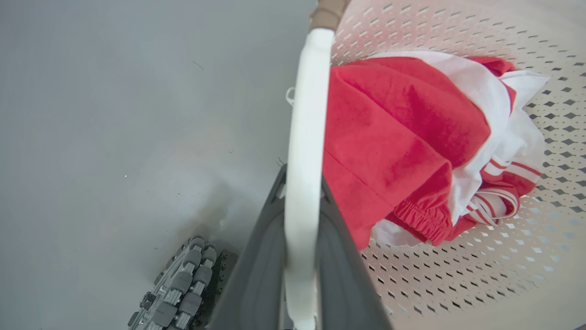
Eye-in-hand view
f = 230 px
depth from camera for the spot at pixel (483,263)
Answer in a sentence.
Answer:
The camera is 194 millimeters from the spot at pixel (483,263).
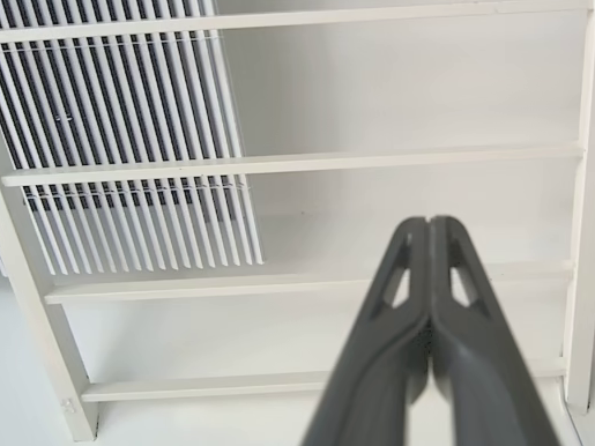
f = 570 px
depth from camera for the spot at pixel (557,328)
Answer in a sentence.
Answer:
The camera is 946 millimeters from the spot at pixel (557,328).
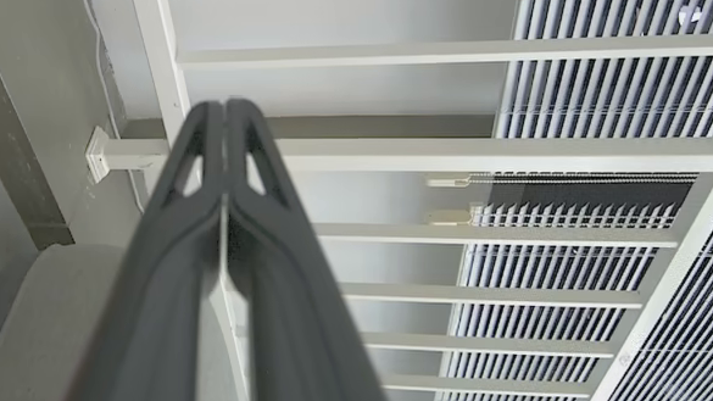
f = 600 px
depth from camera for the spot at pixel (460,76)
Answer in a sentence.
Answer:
The camera is 1175 millimeters from the spot at pixel (460,76).
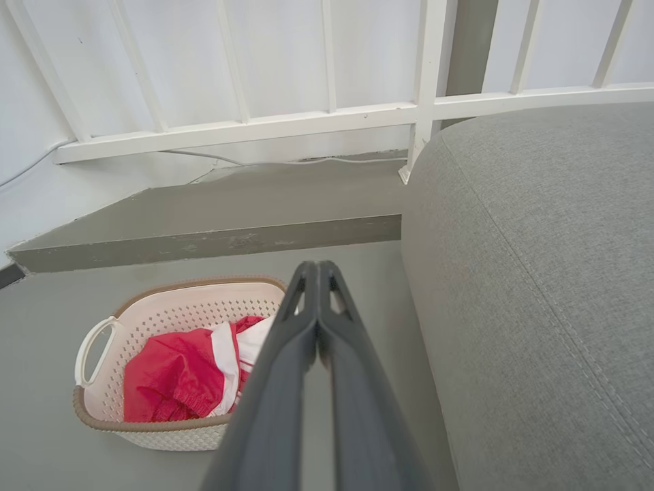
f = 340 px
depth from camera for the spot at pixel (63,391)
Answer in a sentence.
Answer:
The camera is 549 millimeters from the spot at pixel (63,391).
